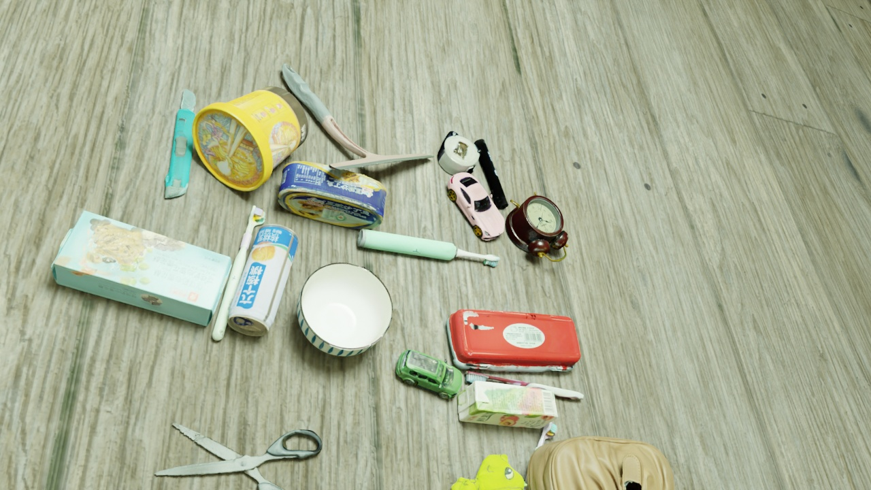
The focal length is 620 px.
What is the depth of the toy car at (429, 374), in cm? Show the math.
Opposite edges: (397, 361), (461, 387)
Actual span ≈ 9.0 cm
Span in the image = sqrt((461 - 397)^2 + (387 - 361)^2) = 69 px
Depth = focal length * actual span / span in the image = 620 * 9.0 / 69 = 80.9 cm
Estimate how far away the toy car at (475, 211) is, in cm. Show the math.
Opposite edges: (453, 175), (497, 237)
Actual span ≈ 12.1 cm
Span in the image = sqrt((497 - 453)^2 + (237 - 175)^2) = 76 px
Depth = focal length * actual span / span in the image = 620 * 12.1 / 76 = 98.7 cm
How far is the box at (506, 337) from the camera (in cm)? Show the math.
Opposite edges: (447, 336), (579, 344)
Actual span ≈ 18.7 cm
Span in the image = sqrt((579 - 447)^2 + (344 - 336)^2) = 132 px
Depth = focal length * actual span / span in the image = 620 * 18.7 / 132 = 87.8 cm
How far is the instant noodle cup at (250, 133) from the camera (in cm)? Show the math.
Opposite edges: (192, 133), (307, 133)
Actual span ≈ 15.5 cm
Span in the image = 307 - 192 = 115 px
Depth = focal length * actual span / span in the image = 620 * 15.5 / 115 = 83.6 cm
